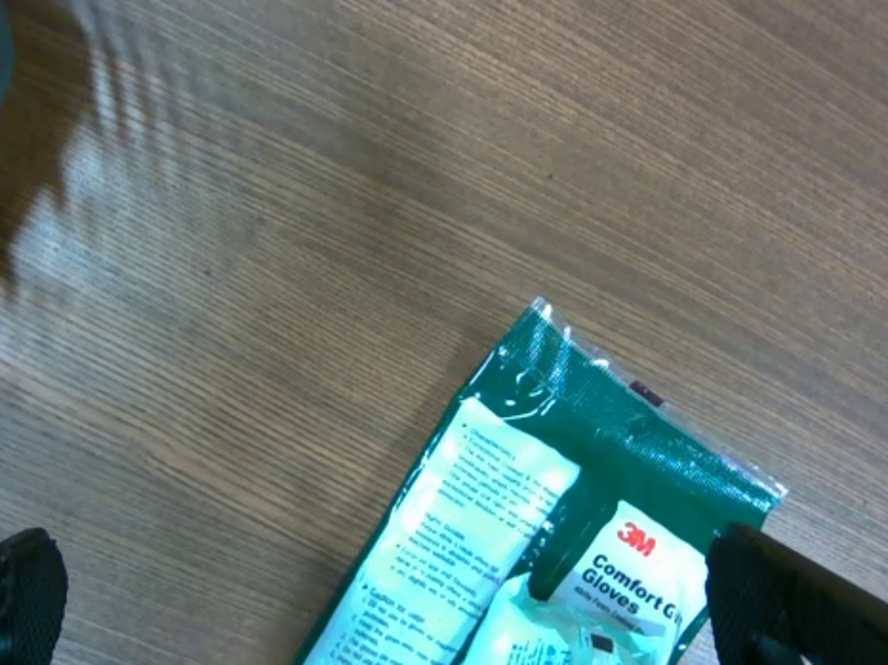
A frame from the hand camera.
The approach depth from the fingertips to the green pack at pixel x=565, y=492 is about 12 centimeters.
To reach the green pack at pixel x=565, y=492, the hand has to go right.
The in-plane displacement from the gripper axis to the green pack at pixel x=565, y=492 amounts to 7 centimeters to the right and 8 centimeters down.
